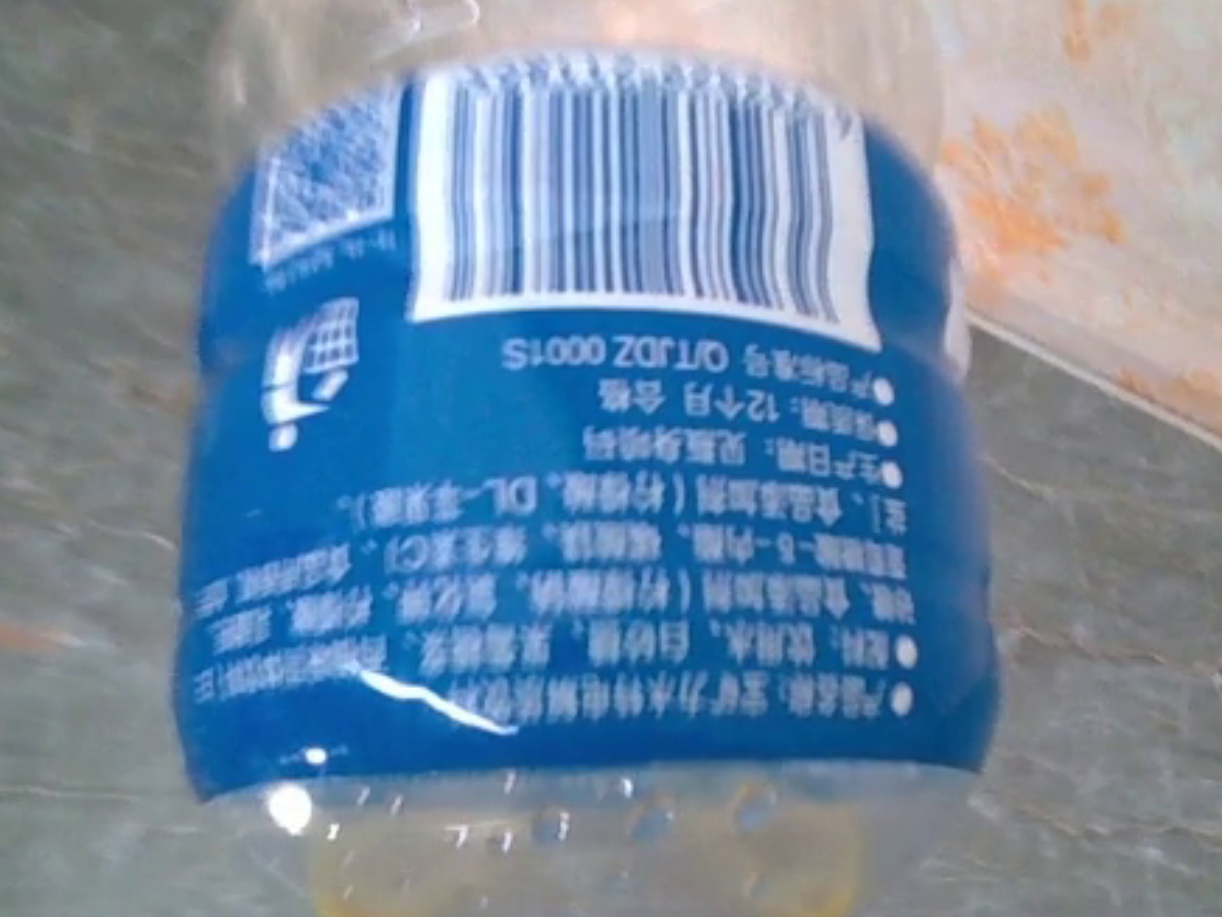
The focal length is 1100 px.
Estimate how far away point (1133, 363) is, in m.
0.332
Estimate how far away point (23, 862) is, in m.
0.289
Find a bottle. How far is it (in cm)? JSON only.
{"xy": [589, 576], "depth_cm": 6.8}
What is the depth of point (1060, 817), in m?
0.277
